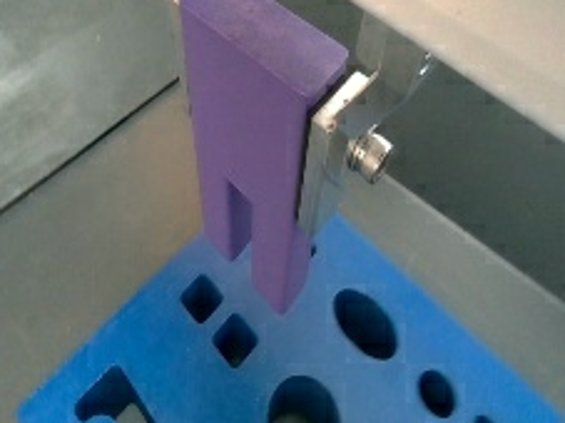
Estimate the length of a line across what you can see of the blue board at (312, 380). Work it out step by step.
Actual span: about 28.5 cm
Edges: (51, 380), (518, 380)
Apparent span = 518 - 51 = 467 px
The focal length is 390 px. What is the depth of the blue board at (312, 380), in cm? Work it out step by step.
Distance from the camera = focal length * actual span / apparent span = 390 * 28.5 / 467 = 23.8 cm
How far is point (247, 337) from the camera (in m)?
0.26
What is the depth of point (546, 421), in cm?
22.3
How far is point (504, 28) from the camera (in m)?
0.06
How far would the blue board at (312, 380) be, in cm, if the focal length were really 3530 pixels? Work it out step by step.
Distance from the camera = focal length * actual span / apparent span = 3530 * 28.5 / 467 = 215.4 cm
